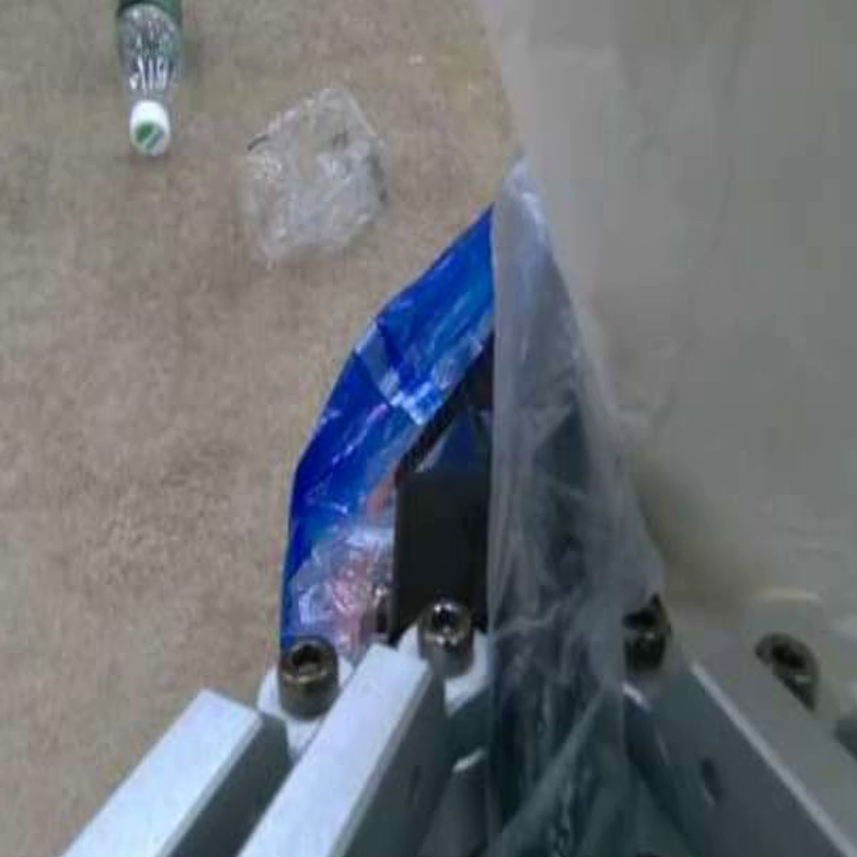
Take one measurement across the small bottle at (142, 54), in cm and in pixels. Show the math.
True size ≈ 5.3 cm
Edge pixels: (120, 55), (182, 53)
Apparent size = √((182 - 120)² + (55 - 53)²) = 62 px
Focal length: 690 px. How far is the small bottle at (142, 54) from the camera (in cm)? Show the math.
Depth = focal length · true size / apparent size = 690 · 5.3 / 62 = 59.0 cm
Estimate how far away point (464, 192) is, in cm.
64.1
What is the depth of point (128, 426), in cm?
50.2
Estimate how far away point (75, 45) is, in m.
0.668
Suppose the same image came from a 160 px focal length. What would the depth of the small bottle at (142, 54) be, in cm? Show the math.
Depth = focal length · true size / apparent size = 160 · 5.3 / 62 = 13.7 cm
